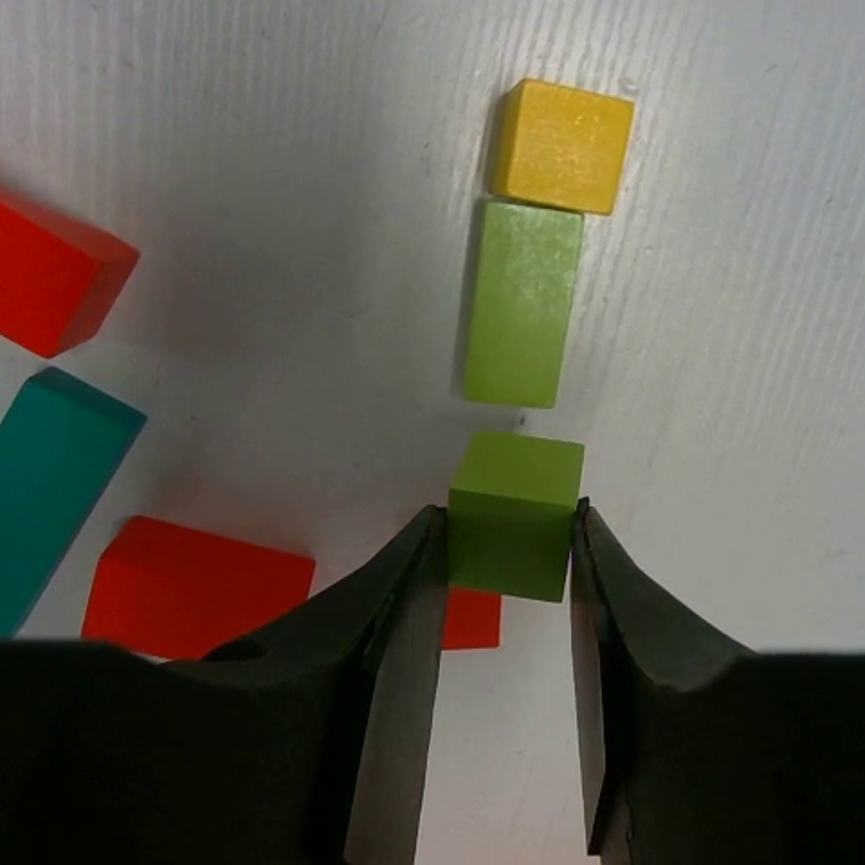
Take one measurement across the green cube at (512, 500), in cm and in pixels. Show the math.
Actual size ~ 3.5 cm
Endpoints: (499, 592), (522, 437)
Size in the image = sqrt((522 - 499)**2 + (592 - 437)**2) = 157 px
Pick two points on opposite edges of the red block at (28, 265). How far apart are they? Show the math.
Actual size ~ 2.8 cm
Endpoints: (0, 332), (52, 213)
Size in the image = sqrt((52 - 0)**2 + (332 - 213)**2) = 130 px
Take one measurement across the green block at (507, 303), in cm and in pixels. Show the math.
Actual size ~ 2.4 cm
Endpoints: (475, 300), (569, 310)
Size in the image = sqrt((569 - 475)**2 + (310 - 300)**2) = 95 px
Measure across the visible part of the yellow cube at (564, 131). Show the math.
Actual size ~ 2.4 cm
Endpoints: (550, 204), (573, 89)
Size in the image = sqrt((573 - 550)**2 + (204 - 89)**2) = 117 px
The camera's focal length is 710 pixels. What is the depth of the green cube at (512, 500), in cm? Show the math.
Distance = focal length * actual size / size in the image = 710 * 3.5 / 157 = 15.8 cm
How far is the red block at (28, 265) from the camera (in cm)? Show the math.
Distance = focal length * actual size / size in the image = 710 * 2.8 / 130 = 15.3 cm
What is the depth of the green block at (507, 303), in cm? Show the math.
Distance = focal length * actual size / size in the image = 710 * 2.4 / 95 = 17.9 cm
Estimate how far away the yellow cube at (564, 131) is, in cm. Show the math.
Distance = focal length * actual size / size in the image = 710 * 2.4 / 117 = 14.6 cm
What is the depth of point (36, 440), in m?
0.17
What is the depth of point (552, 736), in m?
0.24
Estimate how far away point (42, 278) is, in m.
0.15
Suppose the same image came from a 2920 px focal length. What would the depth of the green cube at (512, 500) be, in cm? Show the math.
Distance = focal length * actual size / size in the image = 2920 * 3.5 / 157 = 65.1 cm
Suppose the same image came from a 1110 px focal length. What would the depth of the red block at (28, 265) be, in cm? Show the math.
Distance = focal length * actual size / size in the image = 1110 * 2.8 / 130 = 23.9 cm
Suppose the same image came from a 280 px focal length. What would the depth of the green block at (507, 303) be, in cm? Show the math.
Distance = focal length * actual size / size in the image = 280 * 2.4 / 95 = 7.1 cm
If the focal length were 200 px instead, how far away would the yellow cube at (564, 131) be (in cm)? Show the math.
Distance = focal length * actual size / size in the image = 200 * 2.4 / 117 = 4.1 cm
